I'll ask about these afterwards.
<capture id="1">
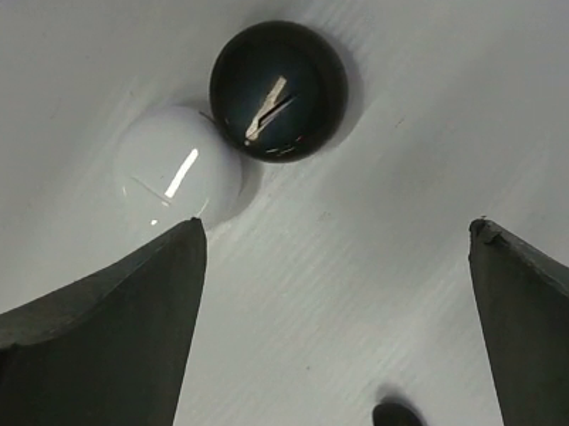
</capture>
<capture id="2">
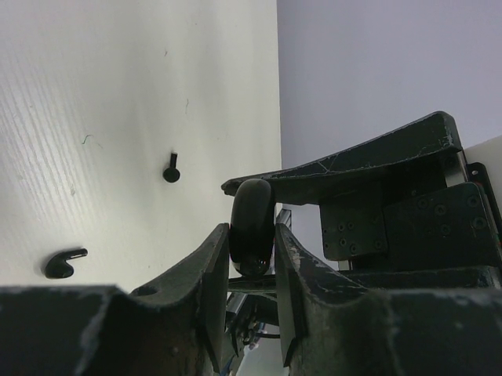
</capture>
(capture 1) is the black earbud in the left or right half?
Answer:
right
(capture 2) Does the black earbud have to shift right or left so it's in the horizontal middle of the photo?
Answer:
right
